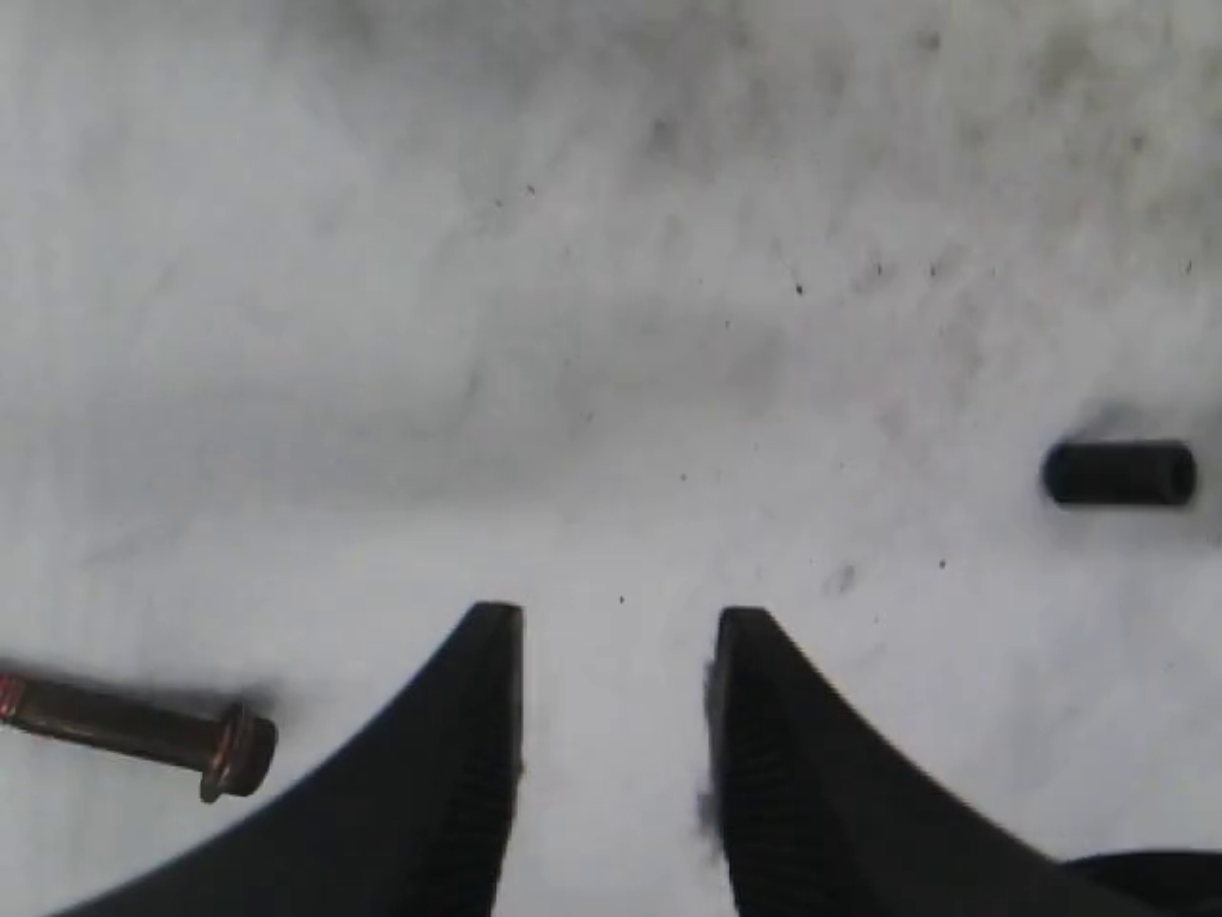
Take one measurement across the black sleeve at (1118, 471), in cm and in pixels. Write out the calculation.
Physical span ≈ 1.7 cm
Edges: (1118, 442), (1118, 505)
Span in pixels = 505 - 442 = 63 px
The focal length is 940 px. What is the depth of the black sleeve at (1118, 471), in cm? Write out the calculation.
Distance = focal length · physical span / span in pixels = 940 · 1.7 / 63 = 25.4 cm
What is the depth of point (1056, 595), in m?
0.298
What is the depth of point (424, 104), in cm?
17.4
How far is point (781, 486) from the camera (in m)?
0.239
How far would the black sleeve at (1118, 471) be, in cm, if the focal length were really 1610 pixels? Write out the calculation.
Distance = focal length · physical span / span in pixels = 1610 · 1.7 / 63 = 43.4 cm
